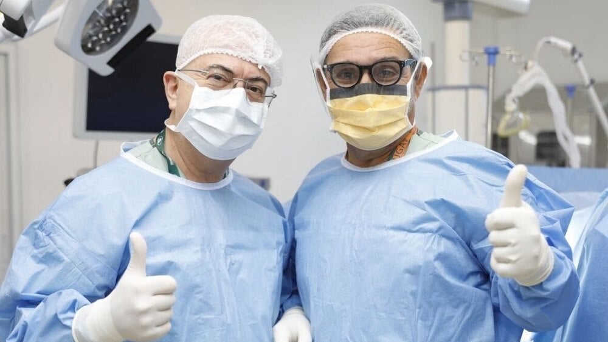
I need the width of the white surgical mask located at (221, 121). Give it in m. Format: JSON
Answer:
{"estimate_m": 0.17}
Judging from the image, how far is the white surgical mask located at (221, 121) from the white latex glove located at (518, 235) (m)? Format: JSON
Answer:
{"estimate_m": 0.57}
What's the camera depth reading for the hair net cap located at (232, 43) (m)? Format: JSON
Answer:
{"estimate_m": 1.76}
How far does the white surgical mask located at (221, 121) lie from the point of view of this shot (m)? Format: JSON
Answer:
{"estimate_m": 1.74}
